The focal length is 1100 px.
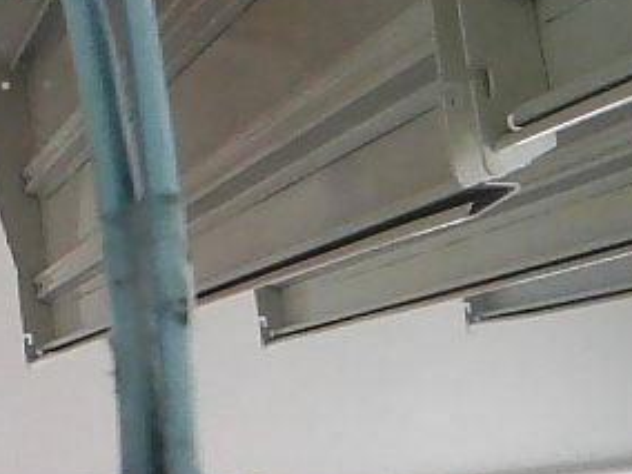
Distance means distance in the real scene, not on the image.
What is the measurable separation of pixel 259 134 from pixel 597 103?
26.1cm

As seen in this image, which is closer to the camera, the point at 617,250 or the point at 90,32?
the point at 90,32

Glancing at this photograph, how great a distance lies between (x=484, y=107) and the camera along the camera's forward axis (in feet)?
1.39

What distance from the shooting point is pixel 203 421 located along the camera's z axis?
1615mm

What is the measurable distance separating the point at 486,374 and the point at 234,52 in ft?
3.44

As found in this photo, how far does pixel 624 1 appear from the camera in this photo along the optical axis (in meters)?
0.40

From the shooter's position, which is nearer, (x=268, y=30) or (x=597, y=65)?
(x=597, y=65)

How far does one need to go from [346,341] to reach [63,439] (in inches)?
16.26

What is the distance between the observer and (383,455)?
5.133 feet

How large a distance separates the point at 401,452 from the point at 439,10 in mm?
1210

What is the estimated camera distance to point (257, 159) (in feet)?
2.10

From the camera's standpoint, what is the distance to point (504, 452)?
65.00 inches

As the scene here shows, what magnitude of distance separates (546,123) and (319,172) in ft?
0.65

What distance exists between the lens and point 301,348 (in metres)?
1.51

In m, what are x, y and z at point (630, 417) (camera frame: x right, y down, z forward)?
(0.475, 0.278, 1.752)

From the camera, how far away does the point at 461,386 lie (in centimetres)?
162.0

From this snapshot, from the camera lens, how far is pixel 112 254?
4.23 inches

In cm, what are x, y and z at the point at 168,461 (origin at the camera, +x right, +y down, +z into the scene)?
(-1.4, 2.1, 10.0)

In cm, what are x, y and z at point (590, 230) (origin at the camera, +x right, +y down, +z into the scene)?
(21.2, -0.4, 89.4)

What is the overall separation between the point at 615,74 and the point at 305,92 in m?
0.20

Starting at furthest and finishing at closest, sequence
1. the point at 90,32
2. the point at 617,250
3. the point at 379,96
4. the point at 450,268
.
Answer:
the point at 450,268, the point at 617,250, the point at 379,96, the point at 90,32

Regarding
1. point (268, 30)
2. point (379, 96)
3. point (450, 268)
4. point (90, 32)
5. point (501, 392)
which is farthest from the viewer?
point (501, 392)
